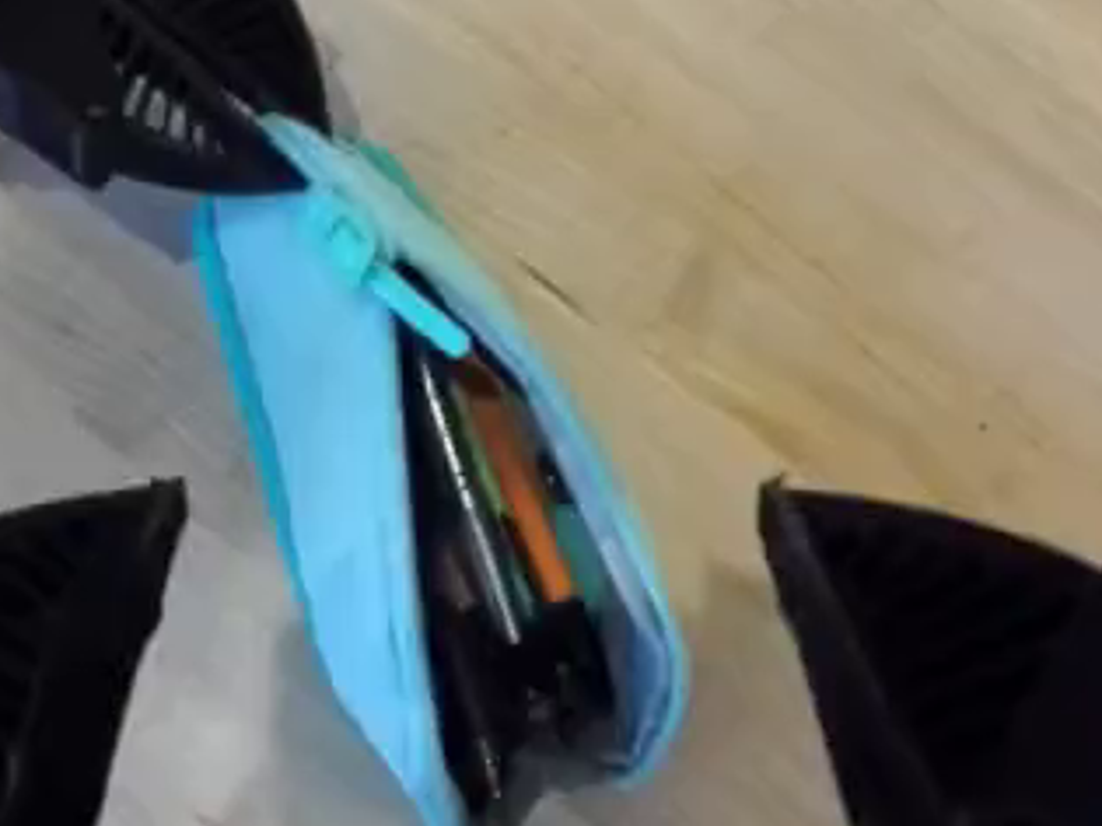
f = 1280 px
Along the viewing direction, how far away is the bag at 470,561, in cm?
39.2 cm.

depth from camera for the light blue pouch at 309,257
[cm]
36.8 cm.

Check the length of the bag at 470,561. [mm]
201 mm.

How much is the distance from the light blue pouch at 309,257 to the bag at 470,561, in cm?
10.5 cm.

